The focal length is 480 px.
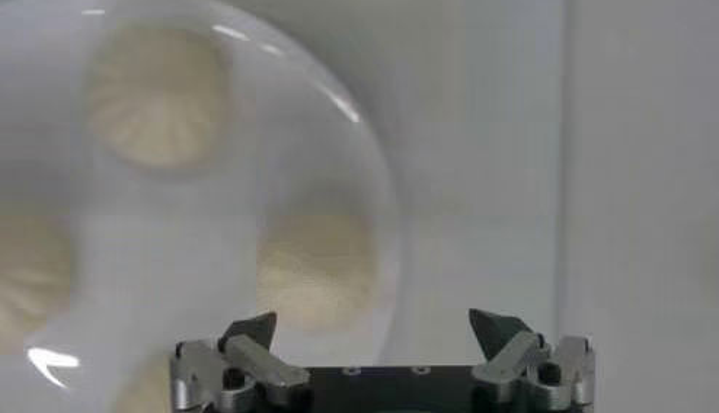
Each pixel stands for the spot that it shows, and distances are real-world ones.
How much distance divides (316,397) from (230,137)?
8.14 inches

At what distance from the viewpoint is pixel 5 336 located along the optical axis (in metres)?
0.267

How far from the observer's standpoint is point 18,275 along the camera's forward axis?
27.0 centimetres

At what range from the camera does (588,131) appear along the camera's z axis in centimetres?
41.0

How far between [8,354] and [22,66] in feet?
0.533

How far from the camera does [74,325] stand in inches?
11.15

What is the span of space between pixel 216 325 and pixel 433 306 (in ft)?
0.553

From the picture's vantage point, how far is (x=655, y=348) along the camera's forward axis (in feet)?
1.267

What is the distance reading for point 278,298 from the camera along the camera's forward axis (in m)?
0.330

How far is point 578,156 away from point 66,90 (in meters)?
0.388

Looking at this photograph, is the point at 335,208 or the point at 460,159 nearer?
the point at 335,208

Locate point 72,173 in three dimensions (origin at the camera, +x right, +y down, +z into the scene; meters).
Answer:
(-0.170, -0.019, 0.280)

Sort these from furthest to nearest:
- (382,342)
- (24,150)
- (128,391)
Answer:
(382,342)
(128,391)
(24,150)

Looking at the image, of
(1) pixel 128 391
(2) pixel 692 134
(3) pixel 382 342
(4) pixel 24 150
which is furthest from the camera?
(2) pixel 692 134

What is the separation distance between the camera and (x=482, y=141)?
39.8cm

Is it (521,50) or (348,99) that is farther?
(521,50)

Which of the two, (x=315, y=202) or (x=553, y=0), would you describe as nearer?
(x=315, y=202)

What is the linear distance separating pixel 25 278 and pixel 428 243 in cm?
27.1

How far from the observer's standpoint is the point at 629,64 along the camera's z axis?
380 mm

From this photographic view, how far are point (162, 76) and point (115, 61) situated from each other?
27 mm

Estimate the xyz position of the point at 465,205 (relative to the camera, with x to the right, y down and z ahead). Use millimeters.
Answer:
(86, 0, 394)

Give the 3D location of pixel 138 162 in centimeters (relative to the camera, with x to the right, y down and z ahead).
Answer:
(-13.6, -2.7, 29.4)

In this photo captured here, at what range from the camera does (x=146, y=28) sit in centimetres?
28.4
